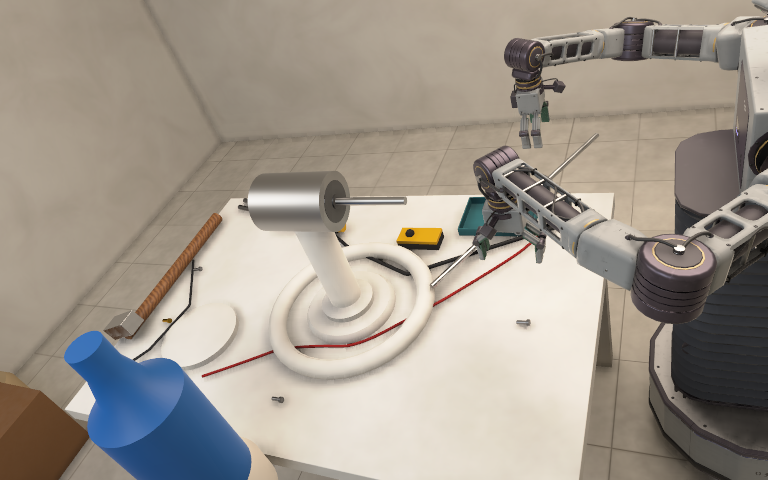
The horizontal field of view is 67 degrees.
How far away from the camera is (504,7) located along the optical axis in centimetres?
304.6

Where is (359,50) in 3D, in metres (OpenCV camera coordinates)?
(-0.148, -1.141, 3.518)

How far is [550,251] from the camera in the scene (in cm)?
159.3

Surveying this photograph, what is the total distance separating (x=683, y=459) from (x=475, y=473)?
0.981m

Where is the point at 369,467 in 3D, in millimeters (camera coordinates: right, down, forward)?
(-32, 496, 1273)

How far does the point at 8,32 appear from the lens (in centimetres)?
303.6

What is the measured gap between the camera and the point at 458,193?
3.141 metres

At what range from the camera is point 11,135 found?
3.060m

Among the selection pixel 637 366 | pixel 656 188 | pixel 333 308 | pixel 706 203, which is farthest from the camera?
pixel 656 188

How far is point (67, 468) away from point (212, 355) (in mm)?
1388

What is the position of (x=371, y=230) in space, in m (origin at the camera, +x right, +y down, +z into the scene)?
(-0.041, -0.031, 1.896)

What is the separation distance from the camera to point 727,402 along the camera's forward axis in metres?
1.621

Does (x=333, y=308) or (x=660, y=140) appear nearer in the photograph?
(x=333, y=308)

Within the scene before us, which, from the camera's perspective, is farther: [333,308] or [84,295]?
[84,295]

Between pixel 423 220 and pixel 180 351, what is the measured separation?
2.713 feet

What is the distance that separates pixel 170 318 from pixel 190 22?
2.634 meters

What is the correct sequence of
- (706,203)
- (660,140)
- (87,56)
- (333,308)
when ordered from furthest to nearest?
(87,56) > (660,140) > (333,308) > (706,203)

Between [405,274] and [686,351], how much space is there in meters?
0.780

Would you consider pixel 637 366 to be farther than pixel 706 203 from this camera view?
Yes

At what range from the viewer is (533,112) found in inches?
58.41

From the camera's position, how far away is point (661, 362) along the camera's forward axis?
5.856ft

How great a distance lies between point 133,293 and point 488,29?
2.469 meters

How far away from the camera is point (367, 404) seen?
139.7 centimetres
